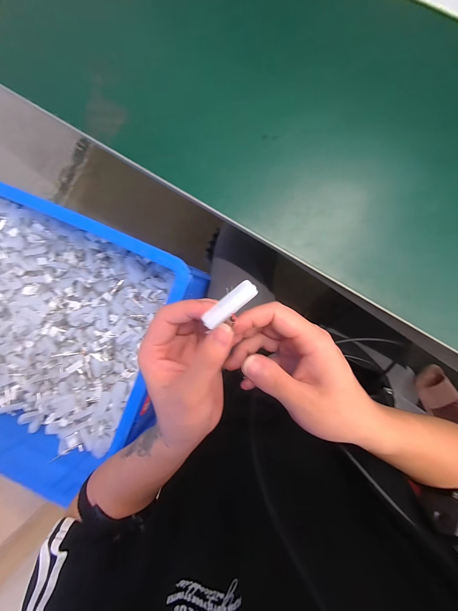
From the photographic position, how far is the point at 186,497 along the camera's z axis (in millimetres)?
289

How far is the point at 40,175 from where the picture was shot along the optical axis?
951 millimetres

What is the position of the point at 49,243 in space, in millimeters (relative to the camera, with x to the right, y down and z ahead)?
(-351, -120, 478)

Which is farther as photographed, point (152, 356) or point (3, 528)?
point (3, 528)

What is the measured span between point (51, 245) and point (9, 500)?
453mm

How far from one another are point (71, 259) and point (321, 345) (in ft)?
1.784

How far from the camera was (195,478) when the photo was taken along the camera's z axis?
0.985 feet

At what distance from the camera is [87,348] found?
0.515 m

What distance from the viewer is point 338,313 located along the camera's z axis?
0.560 meters

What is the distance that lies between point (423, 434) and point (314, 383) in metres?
0.121

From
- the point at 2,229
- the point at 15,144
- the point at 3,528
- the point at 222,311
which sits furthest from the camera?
the point at 15,144

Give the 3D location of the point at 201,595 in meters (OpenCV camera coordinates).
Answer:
(-0.021, 0.224, 0.189)

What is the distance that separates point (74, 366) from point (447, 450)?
0.579 meters

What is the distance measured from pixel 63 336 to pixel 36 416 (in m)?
0.156

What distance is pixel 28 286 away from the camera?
482mm

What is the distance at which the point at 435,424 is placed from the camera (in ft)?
0.744

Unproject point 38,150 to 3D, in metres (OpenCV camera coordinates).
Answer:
(-0.703, -0.571, 0.901)

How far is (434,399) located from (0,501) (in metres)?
1.209

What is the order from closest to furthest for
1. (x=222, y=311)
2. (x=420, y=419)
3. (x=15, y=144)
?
(x=222, y=311)
(x=420, y=419)
(x=15, y=144)

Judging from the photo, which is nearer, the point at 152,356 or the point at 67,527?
the point at 152,356

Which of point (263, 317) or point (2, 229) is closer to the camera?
point (263, 317)

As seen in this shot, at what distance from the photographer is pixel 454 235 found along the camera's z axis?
54.4 centimetres

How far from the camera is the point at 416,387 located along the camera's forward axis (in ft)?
2.925
